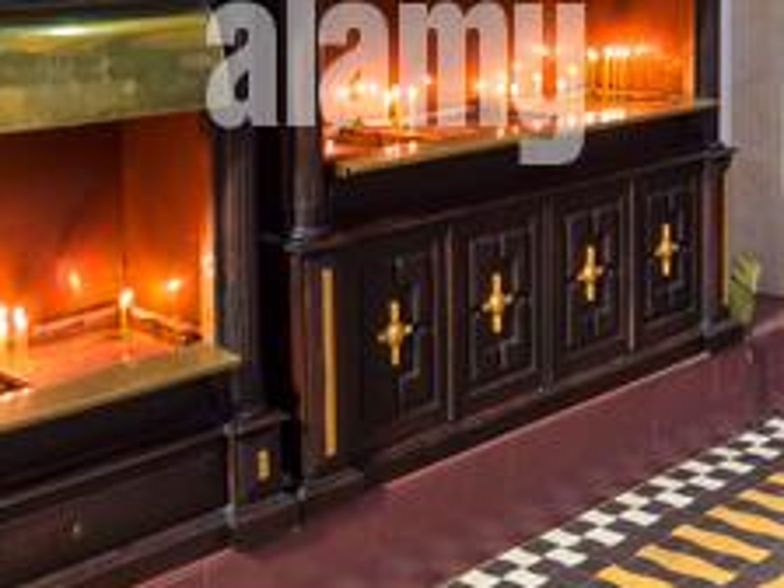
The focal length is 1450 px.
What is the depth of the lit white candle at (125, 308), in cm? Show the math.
Endpoints: (127, 286), (123, 334)
Real span ≈ 12.9 cm
Span in the image = sqrt((127 - 123)^2 + (334 - 286)^2) = 48 px
Distance from the camera = focal length * real span / span in the image = 1450 * 12.9 / 48 = 389.7 cm
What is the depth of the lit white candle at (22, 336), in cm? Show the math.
Endpoints: (20, 306), (20, 358)
Real span ≈ 13.4 cm
Span in the image = 358 - 306 = 52 px
Distance from the camera = focal length * real span / span in the image = 1450 * 13.4 / 52 = 373.7 cm
